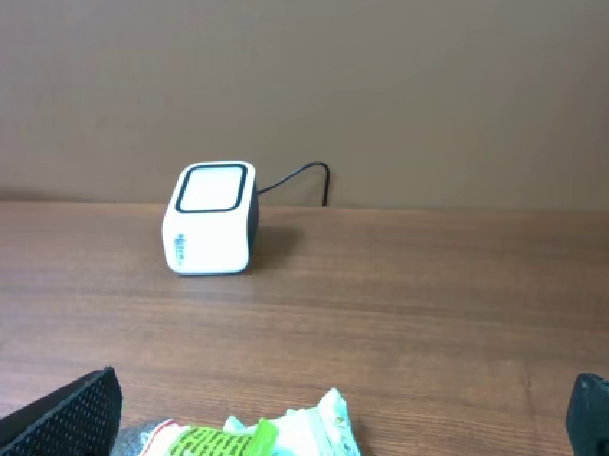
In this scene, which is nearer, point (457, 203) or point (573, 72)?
point (573, 72)

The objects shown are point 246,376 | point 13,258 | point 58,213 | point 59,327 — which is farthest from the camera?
point 58,213

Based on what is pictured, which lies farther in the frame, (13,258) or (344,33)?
(13,258)

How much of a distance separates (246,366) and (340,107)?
1.137 ft

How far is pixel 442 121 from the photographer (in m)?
0.559

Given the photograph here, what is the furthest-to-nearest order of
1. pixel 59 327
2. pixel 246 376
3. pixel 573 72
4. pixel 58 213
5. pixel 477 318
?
pixel 58 213, pixel 573 72, pixel 59 327, pixel 477 318, pixel 246 376

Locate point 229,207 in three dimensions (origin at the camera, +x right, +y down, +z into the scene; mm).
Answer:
(-77, -21, 498)

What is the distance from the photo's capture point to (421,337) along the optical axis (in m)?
0.382

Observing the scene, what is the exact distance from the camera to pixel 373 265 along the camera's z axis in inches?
19.42

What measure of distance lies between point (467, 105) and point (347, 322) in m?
0.309

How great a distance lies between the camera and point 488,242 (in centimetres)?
51.5

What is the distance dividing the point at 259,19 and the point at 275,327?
36.6 centimetres

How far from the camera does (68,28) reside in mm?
622

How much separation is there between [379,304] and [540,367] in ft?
0.482

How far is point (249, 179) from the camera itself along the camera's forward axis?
0.528 metres

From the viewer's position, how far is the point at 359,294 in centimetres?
44.9

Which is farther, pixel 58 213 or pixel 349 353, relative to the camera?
pixel 58 213

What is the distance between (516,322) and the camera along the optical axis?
384 mm

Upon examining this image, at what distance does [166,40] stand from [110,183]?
0.236 metres

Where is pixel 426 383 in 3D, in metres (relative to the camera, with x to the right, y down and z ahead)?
(0.090, 0.114, 0.336)

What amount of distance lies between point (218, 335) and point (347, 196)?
29.5 cm

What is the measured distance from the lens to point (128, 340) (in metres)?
0.420

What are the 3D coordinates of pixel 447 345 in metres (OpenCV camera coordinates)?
(0.115, 0.095, 0.368)
